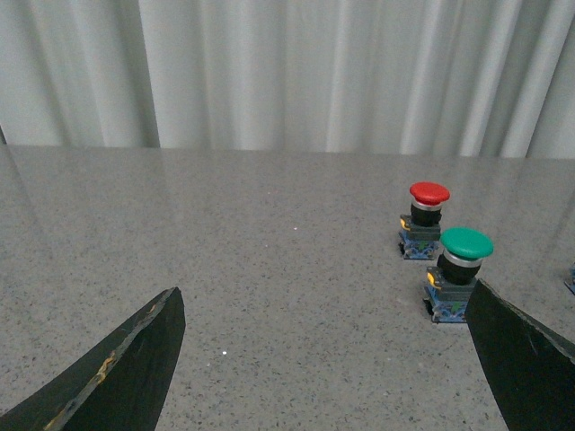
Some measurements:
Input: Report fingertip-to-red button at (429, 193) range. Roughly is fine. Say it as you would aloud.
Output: Two hundred eighty millimetres.
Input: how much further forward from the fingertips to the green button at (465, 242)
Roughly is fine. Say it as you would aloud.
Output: One hundred forty-nine millimetres.
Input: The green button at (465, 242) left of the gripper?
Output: No.
